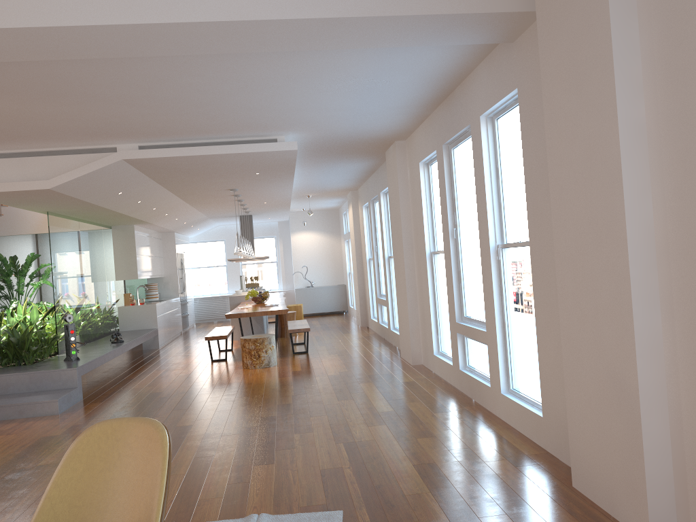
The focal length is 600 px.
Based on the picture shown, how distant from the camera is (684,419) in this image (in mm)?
2471

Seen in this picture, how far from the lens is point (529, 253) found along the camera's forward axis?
407cm

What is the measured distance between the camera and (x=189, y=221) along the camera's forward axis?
1271cm

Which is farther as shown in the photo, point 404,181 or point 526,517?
point 404,181

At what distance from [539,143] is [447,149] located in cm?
212

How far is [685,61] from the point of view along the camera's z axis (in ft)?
7.55

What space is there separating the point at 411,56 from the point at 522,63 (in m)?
0.82

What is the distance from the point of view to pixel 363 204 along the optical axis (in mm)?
11166

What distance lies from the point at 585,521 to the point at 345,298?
1267 cm

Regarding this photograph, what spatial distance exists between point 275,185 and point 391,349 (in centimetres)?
298

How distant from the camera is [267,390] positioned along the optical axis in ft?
21.1

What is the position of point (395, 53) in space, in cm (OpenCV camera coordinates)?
(33, -143, 415)

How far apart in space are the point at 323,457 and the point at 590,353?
194 cm

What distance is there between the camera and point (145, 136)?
19.8 ft

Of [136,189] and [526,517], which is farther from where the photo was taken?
[136,189]

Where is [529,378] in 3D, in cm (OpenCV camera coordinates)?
(128, 83, 424)

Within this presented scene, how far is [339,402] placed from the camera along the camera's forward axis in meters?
5.60

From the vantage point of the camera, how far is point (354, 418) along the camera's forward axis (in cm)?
500

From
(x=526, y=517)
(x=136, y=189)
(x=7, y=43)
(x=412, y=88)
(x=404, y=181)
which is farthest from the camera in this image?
(x=136, y=189)

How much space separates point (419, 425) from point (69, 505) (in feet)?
9.49

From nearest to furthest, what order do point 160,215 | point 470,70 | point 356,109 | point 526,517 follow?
point 526,517
point 470,70
point 356,109
point 160,215

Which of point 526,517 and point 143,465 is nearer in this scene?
point 143,465

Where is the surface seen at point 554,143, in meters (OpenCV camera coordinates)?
(1.08, -0.62, 3.16)
